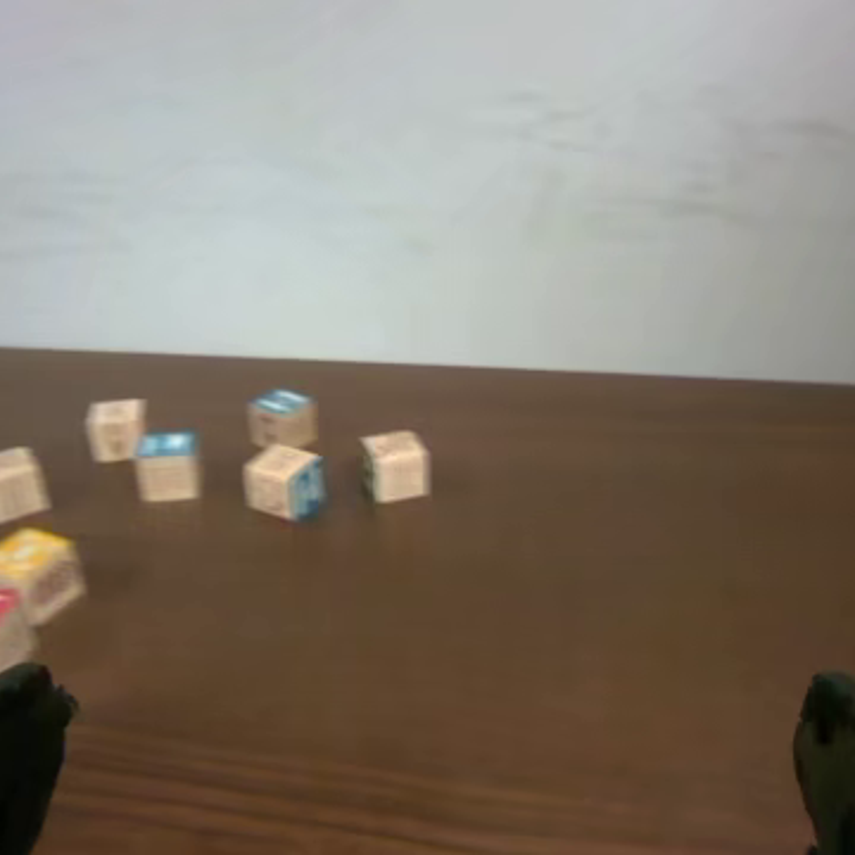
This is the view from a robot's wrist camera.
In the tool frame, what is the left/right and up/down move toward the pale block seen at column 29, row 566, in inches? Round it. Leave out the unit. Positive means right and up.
-7, -5

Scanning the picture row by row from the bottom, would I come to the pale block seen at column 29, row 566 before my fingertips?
no

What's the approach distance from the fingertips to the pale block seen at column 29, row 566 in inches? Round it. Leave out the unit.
9

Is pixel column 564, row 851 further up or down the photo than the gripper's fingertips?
down

